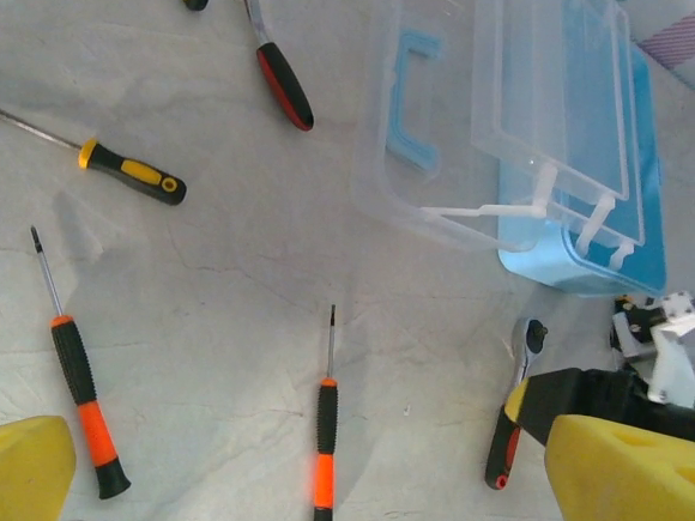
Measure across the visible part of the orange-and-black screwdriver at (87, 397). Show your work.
True size ≈ 13.0 cm
Opposite edges: (45, 255), (116, 495)
Size in the image = √((116 − 45)² + (495 − 255)²) = 250 px
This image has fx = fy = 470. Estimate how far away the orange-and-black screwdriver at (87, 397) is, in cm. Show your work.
Depth = focal length × true size ÷ size in the image = 470 × 13.0 ÷ 250 = 24.4 cm
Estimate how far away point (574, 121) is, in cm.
31.2
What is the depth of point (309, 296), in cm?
32.3
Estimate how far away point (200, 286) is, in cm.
28.8
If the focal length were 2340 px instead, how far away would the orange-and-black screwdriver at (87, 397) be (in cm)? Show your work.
Depth = focal length × true size ÷ size in the image = 2340 × 13.0 ÷ 250 = 121.7 cm
